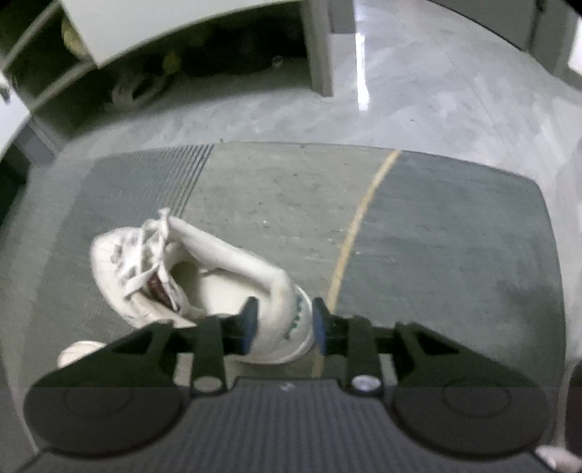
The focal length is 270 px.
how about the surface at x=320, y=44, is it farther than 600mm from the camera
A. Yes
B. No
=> B
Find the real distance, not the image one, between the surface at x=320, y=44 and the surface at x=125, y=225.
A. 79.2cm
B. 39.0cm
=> B
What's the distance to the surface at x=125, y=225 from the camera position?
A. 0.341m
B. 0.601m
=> A
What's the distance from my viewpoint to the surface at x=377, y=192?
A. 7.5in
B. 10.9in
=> B
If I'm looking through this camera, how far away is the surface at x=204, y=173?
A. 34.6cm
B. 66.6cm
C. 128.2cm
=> A
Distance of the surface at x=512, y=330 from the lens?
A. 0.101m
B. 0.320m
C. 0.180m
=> C
